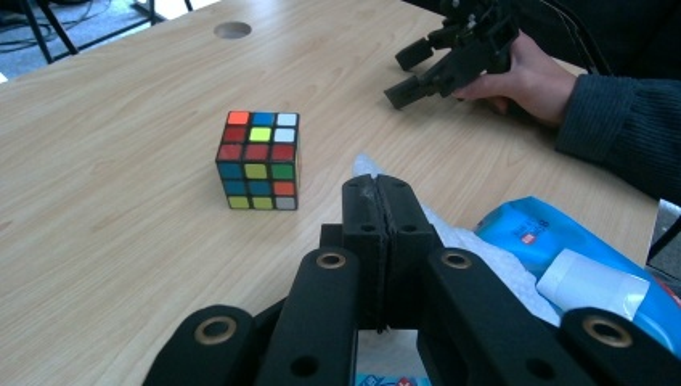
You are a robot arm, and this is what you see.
If the camera pans left, will the blue pack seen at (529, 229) drift toward the middle of the frame?

No

To set a cup at the far left of the pair in the image, next to which object should it go, the blue pack or the colourful puzzle cube seen at (256, 160)?

The colourful puzzle cube

